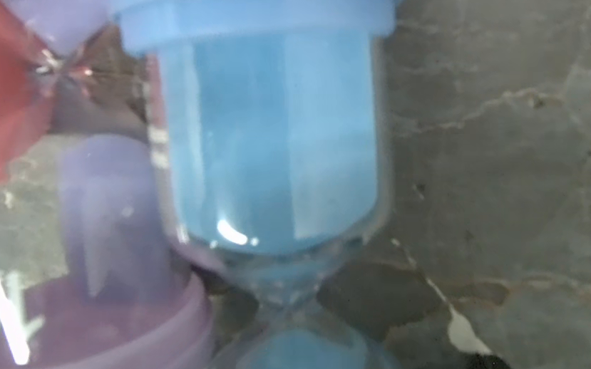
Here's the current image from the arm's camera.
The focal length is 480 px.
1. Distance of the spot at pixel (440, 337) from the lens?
It's roughly 10.1 cm from the lens.
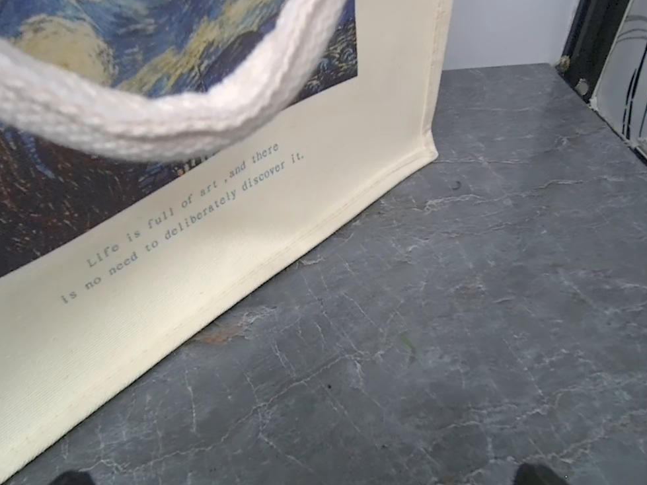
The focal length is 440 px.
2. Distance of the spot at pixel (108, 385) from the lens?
It's roughly 21.3 cm from the lens.
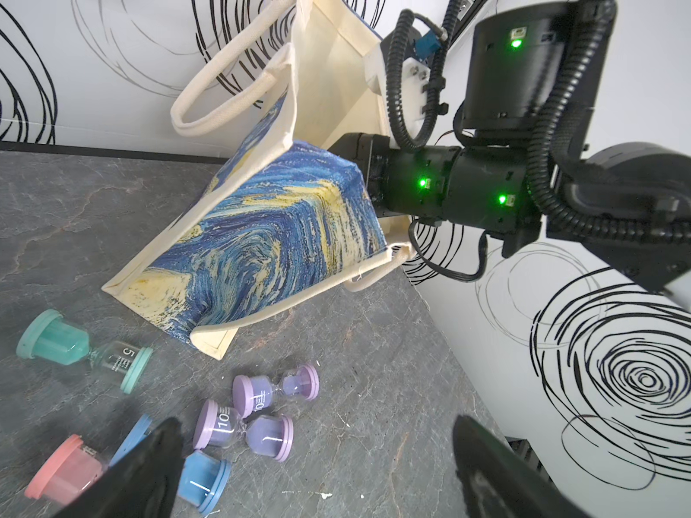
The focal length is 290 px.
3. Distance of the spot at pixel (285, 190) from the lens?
It's roughly 21.6 cm from the lens.
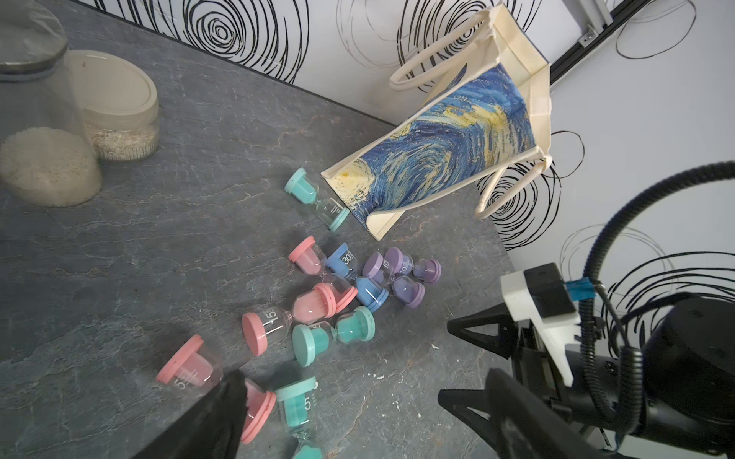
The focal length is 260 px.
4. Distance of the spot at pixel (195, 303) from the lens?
It's roughly 28.1 cm from the lens.
